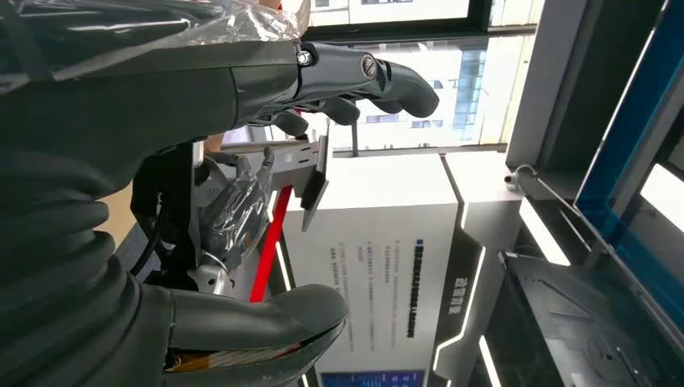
From where the picture was taken, the spot at pixel 413,207 is about 8.8 ft away.
The camera's distance to the spot at pixel 388,214 comes out to 8.9 ft.
